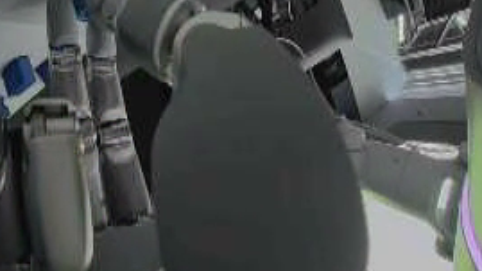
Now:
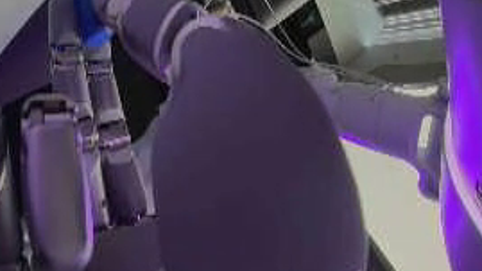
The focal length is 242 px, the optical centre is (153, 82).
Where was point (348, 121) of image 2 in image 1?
[372, 178]
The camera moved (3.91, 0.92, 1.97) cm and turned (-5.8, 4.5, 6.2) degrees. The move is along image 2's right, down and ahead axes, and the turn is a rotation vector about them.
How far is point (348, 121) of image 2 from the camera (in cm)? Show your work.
In image 1: (372, 178)
Lens distortion: too large to triangulate
Depth by eye ≈ 35.0 cm
